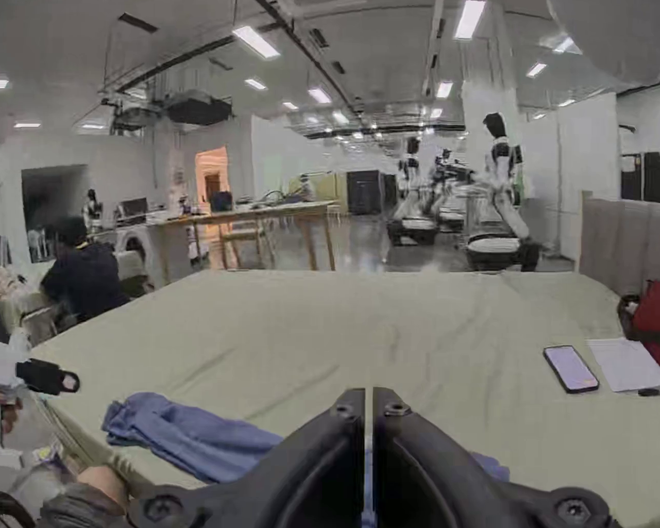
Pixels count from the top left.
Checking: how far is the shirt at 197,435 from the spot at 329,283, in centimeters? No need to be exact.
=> 87 cm
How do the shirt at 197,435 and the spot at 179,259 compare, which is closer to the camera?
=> the shirt at 197,435
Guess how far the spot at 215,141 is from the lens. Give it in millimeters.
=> 7283 mm
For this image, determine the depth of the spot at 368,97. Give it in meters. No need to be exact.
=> 8.08 m
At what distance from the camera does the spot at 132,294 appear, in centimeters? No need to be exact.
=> 204 cm
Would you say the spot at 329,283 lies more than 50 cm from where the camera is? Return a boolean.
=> true
